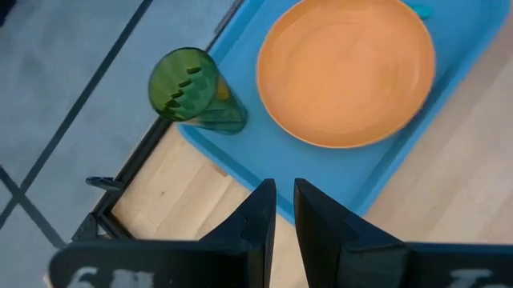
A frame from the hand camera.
quick check: the plate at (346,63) left or right of the tool tip Right for the plate.
Still short of the green cup after the jaws advance 20 cm straight ahead? (yes/no) Yes
which way to nudge the arm for the tray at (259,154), left or right The tray? left.
Which side of the fingers is the green cup on, and how far over? 10.1 cm to the left to line up with the green cup.
